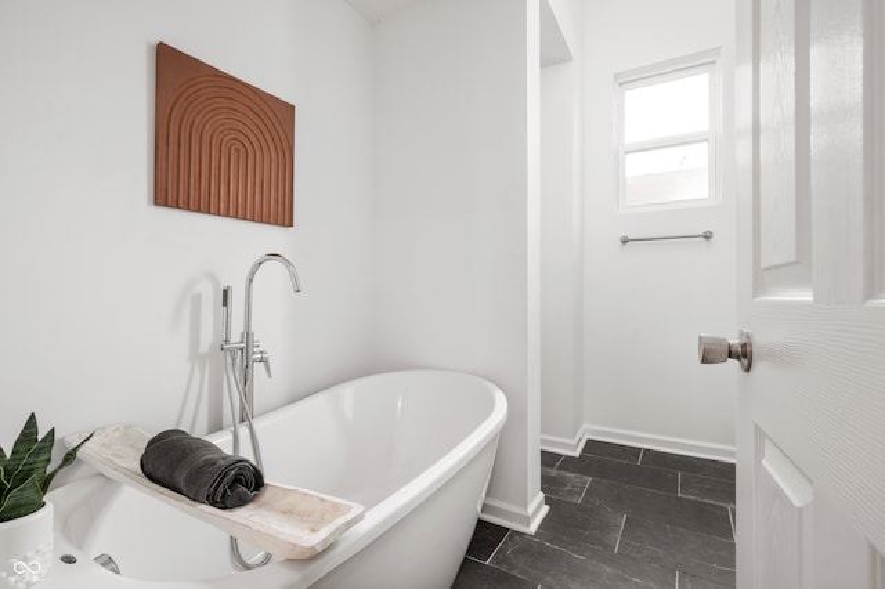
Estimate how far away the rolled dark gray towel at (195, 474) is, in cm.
81.2
